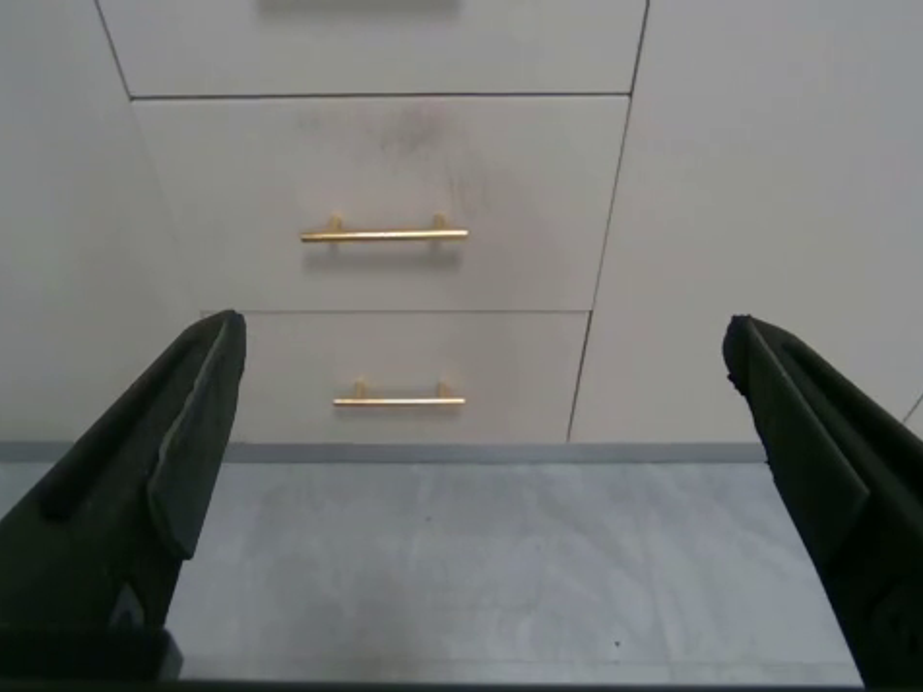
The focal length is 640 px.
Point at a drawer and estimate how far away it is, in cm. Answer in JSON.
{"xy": [198, 47], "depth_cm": 47.9}
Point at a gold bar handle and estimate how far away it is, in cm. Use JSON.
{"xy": [439, 233], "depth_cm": 59.1}
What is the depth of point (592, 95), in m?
0.51
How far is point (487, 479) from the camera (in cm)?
83.7
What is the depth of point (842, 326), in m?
0.69
